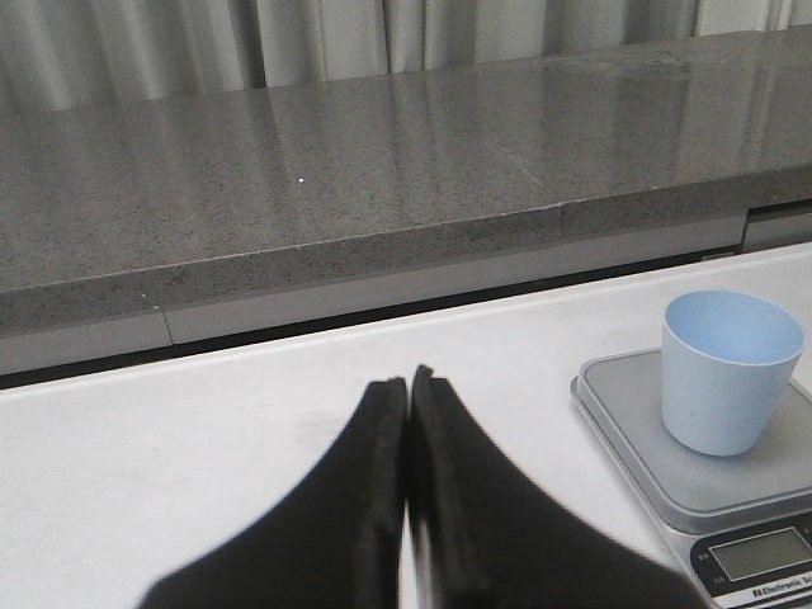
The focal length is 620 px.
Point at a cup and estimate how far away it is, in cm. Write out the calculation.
Position in the image: (731, 343)
Endpoints: (711, 455), (740, 294)
Apparent size = √((740 - 711)² + (455 - 294)²) = 164 px
Physical size ≈ 10.0 cm
Depth = focal length × physical size / apparent size = 620 × 10.0 / 164 = 37.8 cm
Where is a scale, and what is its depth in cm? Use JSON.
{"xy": [731, 514], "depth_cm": 35.6}
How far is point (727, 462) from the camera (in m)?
0.382
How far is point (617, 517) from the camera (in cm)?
39.6
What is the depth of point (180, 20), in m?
1.034
